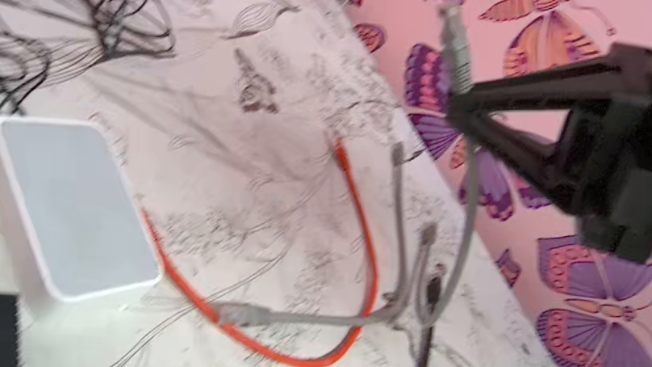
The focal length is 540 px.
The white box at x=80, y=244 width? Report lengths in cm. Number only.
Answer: 7.0
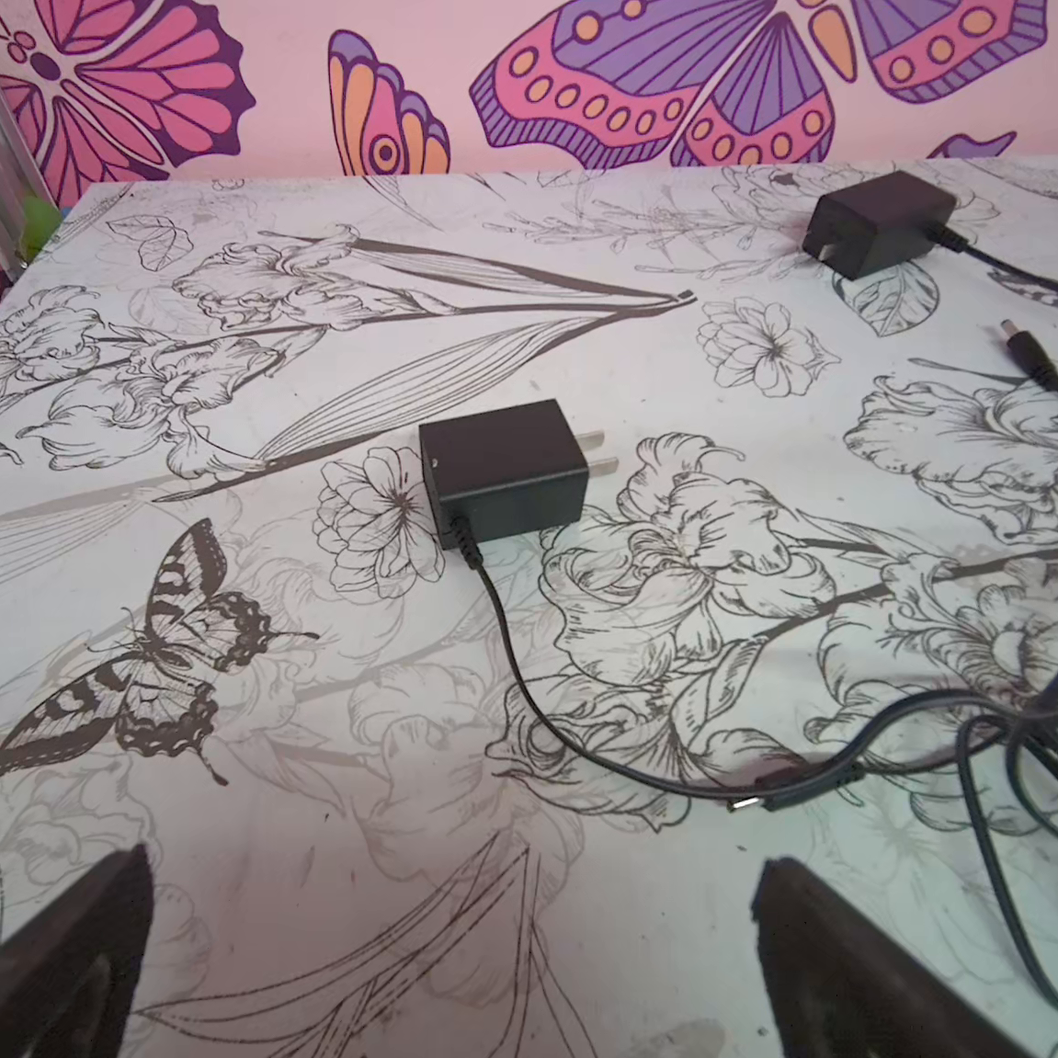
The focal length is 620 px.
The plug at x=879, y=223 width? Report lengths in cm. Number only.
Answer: 3.9
